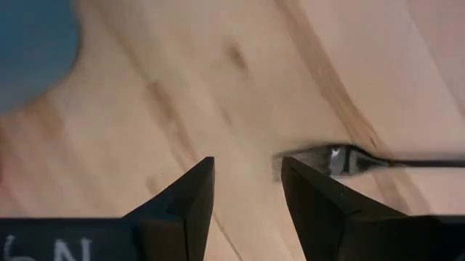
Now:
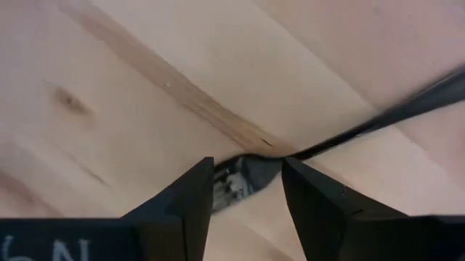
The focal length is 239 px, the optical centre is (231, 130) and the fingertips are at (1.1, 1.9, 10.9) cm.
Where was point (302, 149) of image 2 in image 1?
[400, 159]
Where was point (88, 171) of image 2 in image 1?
[225, 114]
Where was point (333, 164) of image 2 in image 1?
[418, 179]
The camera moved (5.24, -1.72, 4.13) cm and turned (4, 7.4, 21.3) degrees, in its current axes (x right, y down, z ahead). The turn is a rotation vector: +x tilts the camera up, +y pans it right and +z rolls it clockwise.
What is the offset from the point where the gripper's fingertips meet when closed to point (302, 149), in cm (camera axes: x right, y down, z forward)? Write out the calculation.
Match in image 1: (400, 159)
Lens distortion: small
Corrected for the turn = (400, 159) rotated by (-4, -7.4, -21.3) degrees = (360, 119)
Parallax in x = 360 - 302 = 58 px
Pixels from centre = 360 - 231 = 129 px
Depth = (focal length * move right - pixels from centre * move ahead) / parallax = (239 * 5.24 - 129 * 4.13) / 58 = (1252.36 - 532.77) / 58 = 719.59 / 58 = 12.4 cm
Right of the camera = (x - centre x) * depth / focal length = (302 - 231) * 12.4 / 239 = 3.7 cm
Down from the camera = (y - centre y) * depth / focal length = (149 - 130) * 12.4 / 239 = 1.0 cm
From the fingertips = (right, down, depth) - fingertips = (3.7, 1.0, 12.4) - (1.1, 1.9, 10.9) = (2.6, -0.9, 1.5) cm
Between the fingers? no
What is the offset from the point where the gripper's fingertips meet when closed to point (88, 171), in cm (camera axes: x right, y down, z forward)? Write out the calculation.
Match in image 1: (225, 114)
Lens distortion: small
Corrected for the turn = (225, 114) rotated by (-4, -7.4, -21.3) degrees = (192, 139)
Parallax in x = 192 - 88 = 104 px
Pixels from centre = 192 - 231 = -39 px
Depth = (focal length * move right - pixels from centre * move ahead) / parallax = (239 * 5.24 - (-39) * 4.13) / 104 = (1252.36 - (-161.07)) / 104 = 1413.43 / 104 = 13.6 cm
Right of the camera ~ -8.3 cm
Down from the camera ~ 2.4 cm
From the fingertips = (right, down, depth) - fingertips = (-8.3, 2.4, 13.6) - (1.1, 1.9, 10.9) = (-9.4, 0.5, 2.7) cm
Between the fingers? no
